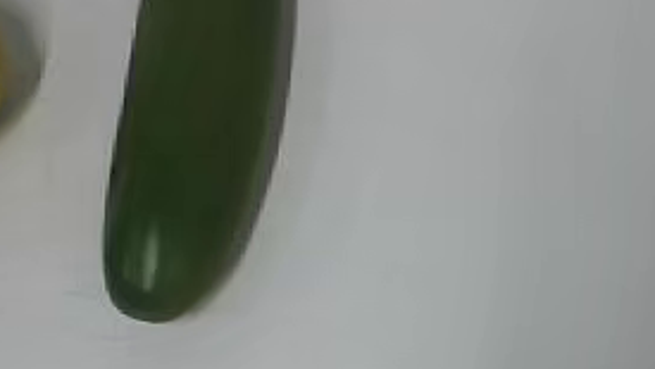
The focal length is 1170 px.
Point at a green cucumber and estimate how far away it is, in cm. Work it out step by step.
Location: (198, 120)
Endpoints: (130, 73), (280, 99)
Apparent size = sqrt((280 - 130)^2 + (99 - 73)^2) = 152 px
Actual size: about 5.0 cm
Distance = focal length * actual size / apparent size = 1170 * 5.0 / 152 = 38.5 cm
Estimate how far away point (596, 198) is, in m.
0.389
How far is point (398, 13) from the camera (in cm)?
42.0
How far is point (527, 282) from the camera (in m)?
0.381
